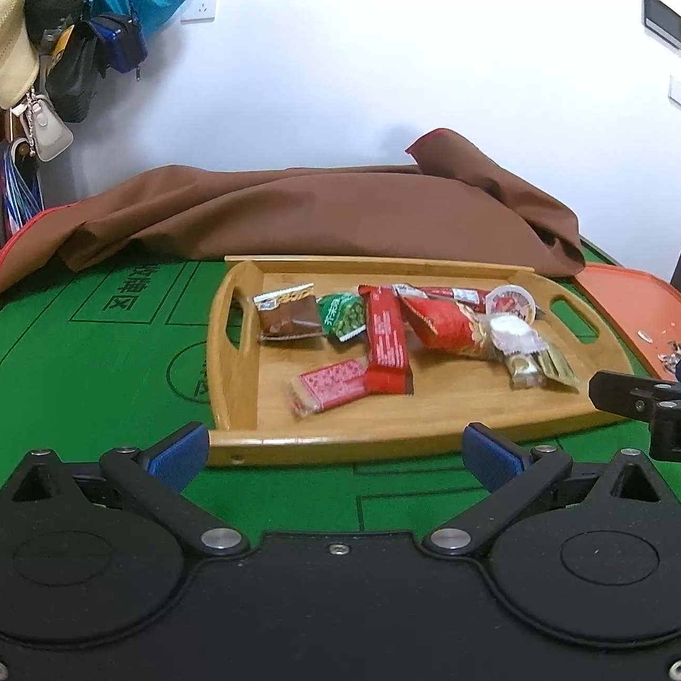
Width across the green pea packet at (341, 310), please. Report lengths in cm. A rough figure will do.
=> The green pea packet at (341, 310) has a width of 4 centimetres.
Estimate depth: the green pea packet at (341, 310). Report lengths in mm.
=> Seen from the camera, the green pea packet at (341, 310) lies at a depth of 312 millimetres.
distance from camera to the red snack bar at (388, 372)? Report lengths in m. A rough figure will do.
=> Along the camera's viewing axis, the red snack bar at (388, 372) is 0.27 metres out.
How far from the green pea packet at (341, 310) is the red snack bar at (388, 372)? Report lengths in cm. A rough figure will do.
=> In the real scene, the red snack bar at (388, 372) and the green pea packet at (341, 310) are separated by 7 centimetres, point to point.
